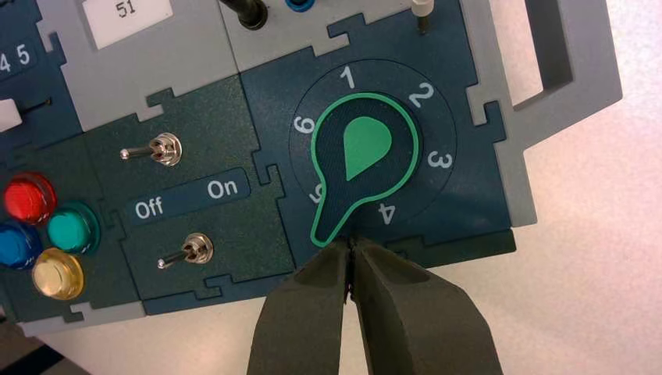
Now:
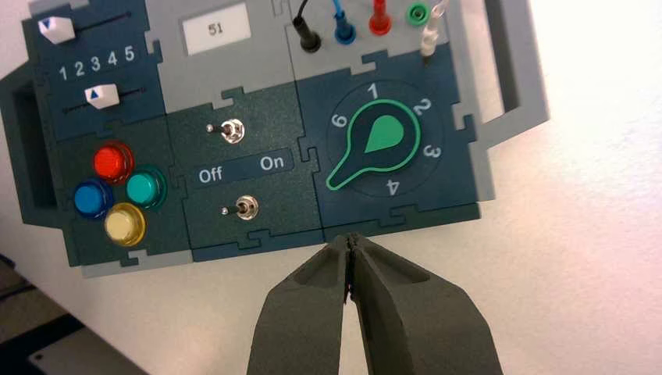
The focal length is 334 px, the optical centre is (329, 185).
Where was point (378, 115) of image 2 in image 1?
[352, 117]
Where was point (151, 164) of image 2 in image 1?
[77, 198]
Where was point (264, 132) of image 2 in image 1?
[206, 148]
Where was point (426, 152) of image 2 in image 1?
[431, 162]
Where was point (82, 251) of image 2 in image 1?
[18, 305]
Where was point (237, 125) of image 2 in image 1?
[171, 141]
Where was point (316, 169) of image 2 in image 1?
[280, 193]
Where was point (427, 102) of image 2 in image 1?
[428, 88]
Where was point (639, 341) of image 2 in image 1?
out of view
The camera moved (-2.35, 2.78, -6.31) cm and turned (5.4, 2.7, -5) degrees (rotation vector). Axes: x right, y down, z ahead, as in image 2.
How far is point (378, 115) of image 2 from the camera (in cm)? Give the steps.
Same point in image 1: (352, 117)
Lens distortion: small
Without the rotation = (352, 117) rotated by (-5.4, -2.7, 5) degrees = (340, 151)
Disparity in x = 340 − 378 = -38 px
Pixels from centre = 340 − 329 = 11 px
Depth = (focal length × move right − pixels from centre × move ahead) ÷ disparity = (334 × (-2.35) − 11 × (-6.31)) ÷ (-38) = (-784.9 − (-69.41)) ÷ (-38) = -715.49 ÷ (-38) = 18.8 cm
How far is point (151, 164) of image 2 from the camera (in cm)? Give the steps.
Same point in image 1: (77, 198)
Lens distortion: small
Without the rotation = (77, 198) rotated by (-5.4, -2.7, 5) degrees = (48, 207)
Disparity in x = 48 − 151 = -103 px
Pixels from centre = 48 − 329 = -281 px
Depth = (focal length × move right − pixels from centre × move ahead) ÷ disparity = (334 × (-2.35) − (-281) × (-6.31)) ÷ (-103) = (-784.9 − 1773.11) ÷ (-103) = -2558.01 ÷ (-103) = 24.8 cm
